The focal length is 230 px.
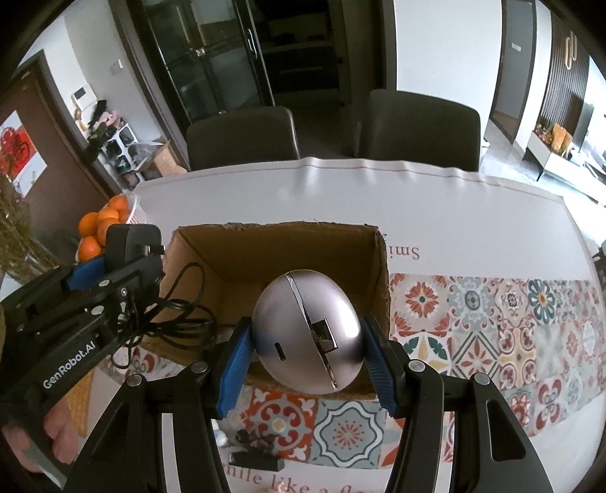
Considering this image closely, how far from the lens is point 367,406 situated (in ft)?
0.825

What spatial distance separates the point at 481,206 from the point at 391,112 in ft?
1.217

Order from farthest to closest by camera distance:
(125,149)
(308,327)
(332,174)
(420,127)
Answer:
(125,149) → (420,127) → (332,174) → (308,327)

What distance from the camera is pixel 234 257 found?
0.283 metres

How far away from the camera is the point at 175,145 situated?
141.2 cm

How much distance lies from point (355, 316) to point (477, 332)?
0.295 metres

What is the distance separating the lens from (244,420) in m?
0.261

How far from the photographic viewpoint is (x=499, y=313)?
0.898ft

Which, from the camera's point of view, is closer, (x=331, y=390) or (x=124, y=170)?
(x=331, y=390)

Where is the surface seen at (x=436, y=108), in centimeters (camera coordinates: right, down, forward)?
(37.3, -43.9, 48.9)

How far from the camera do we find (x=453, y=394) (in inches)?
2.43

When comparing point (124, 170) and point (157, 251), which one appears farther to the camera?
point (124, 170)

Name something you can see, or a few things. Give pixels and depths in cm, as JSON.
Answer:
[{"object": "patterned runner", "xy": [492, 322], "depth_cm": 27.0}, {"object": "open cardboard box", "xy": [278, 243], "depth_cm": 24.2}, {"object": "adapter", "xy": [131, 243], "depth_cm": 11.6}]

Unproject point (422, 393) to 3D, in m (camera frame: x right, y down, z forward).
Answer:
(0.038, 0.043, 0.061)

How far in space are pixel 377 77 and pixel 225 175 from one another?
3.895ft

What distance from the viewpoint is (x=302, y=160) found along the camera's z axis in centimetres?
52.2

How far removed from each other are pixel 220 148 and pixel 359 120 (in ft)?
3.757

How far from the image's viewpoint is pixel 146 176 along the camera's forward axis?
4.744ft
